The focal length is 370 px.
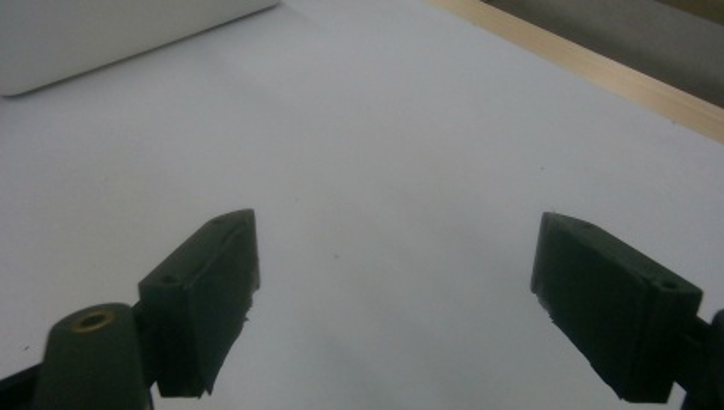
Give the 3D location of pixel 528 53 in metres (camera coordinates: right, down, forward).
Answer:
(0.152, -0.137, 0.336)

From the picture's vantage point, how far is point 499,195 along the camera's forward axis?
9.35 inches

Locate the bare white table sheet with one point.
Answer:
[410,144]

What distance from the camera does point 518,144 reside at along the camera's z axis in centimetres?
26.6

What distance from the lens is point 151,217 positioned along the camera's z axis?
22.0 cm

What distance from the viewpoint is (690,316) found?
65 mm

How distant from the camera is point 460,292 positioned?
19.8 centimetres

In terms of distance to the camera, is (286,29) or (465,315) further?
(286,29)

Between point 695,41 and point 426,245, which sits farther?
point 695,41

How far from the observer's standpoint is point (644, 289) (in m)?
0.07

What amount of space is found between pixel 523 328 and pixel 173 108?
27.4 centimetres

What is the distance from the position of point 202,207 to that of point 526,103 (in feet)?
0.83

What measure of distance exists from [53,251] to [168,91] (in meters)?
0.14

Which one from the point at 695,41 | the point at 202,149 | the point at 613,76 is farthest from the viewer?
the point at 695,41

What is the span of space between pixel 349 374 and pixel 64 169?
22.1cm

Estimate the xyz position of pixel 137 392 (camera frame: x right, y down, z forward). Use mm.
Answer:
(-28, 23, 46)

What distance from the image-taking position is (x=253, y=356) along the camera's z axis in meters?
0.18

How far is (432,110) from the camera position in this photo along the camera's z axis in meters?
0.28
